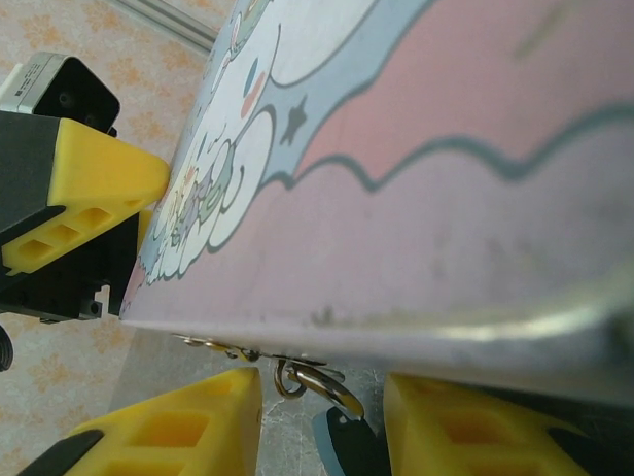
- the spot at pixel 159,105 depth estimate (m): 0.709
- range to the spot at pixel 351,425 (m): 0.109
- real distance the spot at pixel 159,105 to the spot at pixel 351,425 (m): 0.723
- distance camera to the spot at pixel 85,91 (m): 0.216
- the spot at pixel 72,274 distance from viewpoint (m): 0.199
- estimated 3D distance, the spot at pixel 72,274 to the spot at pixel 85,91 (m): 0.099
